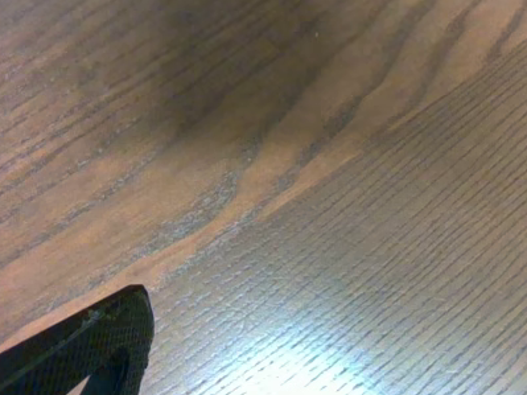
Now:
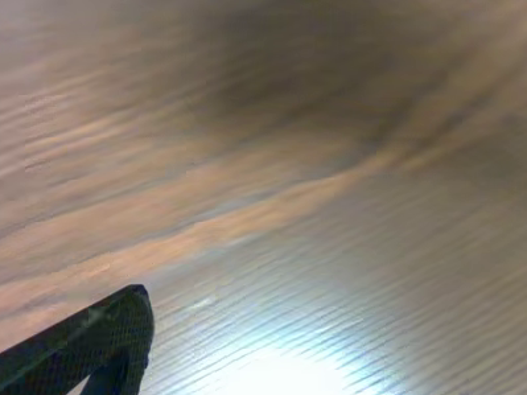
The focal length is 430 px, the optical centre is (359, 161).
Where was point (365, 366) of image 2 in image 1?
out of view
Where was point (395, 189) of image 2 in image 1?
[256, 241]
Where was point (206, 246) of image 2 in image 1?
hidden
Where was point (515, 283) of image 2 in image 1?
[410, 317]
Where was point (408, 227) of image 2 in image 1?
[278, 281]
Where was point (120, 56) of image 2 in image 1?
out of view
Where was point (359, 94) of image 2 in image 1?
[196, 140]
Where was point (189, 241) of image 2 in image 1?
hidden
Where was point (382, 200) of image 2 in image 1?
[242, 256]
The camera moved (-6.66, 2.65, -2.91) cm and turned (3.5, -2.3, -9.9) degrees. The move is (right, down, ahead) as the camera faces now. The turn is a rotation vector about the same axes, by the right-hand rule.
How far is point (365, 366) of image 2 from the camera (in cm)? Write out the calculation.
In image 1: out of view, so can't triangulate
Depth ~ 21.9 cm
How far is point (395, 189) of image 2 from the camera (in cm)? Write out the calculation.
In image 1: (256, 241)
Lens distortion: small
Corrected for the turn = (256, 241) rotated by (-3.5, 2.3, 9.9) degrees = (258, 250)
Disparity in x = 258 - 395 = -137 px
Pixels from centre = 258 - 359 = -101 px
Depth = (focal length * move right - pixels from centre * move ahead) / disparity = (430 * (-6.66) - (-101) * (-2.91)) / (-137) = (-2863.8 - 293.91) / (-137) = -3157.71 / (-137) = 23.0 cm
